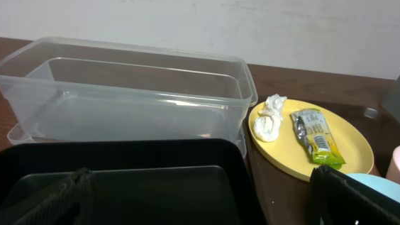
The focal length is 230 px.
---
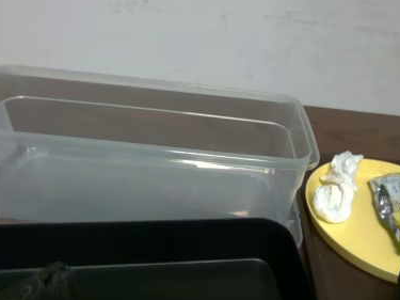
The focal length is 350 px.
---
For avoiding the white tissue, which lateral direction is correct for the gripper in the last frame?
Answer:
left
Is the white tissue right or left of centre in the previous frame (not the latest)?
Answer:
right
